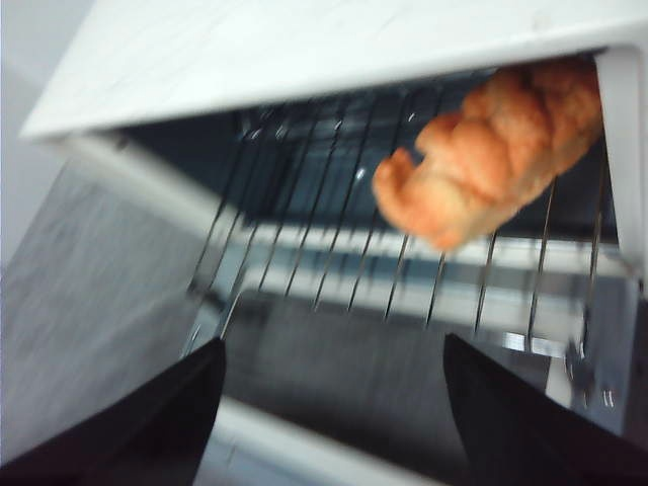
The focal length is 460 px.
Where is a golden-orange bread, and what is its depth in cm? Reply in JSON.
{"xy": [522, 127], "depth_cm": 18.8}
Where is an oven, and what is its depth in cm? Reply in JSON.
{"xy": [246, 118], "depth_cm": 36.9}
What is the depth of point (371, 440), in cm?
29.0
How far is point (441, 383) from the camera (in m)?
0.282
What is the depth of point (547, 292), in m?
0.265
